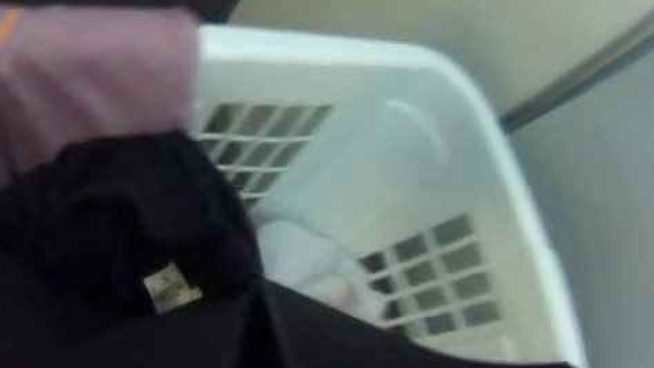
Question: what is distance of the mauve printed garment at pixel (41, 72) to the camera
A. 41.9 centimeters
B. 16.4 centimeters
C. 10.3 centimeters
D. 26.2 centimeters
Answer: B

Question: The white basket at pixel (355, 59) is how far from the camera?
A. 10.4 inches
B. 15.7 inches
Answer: A

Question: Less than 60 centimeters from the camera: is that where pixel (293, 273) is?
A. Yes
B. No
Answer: A

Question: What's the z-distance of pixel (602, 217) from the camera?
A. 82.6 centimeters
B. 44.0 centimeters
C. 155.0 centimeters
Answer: B

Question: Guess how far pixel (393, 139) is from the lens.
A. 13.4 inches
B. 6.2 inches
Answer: A

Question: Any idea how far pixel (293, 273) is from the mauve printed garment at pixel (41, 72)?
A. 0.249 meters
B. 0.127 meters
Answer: A

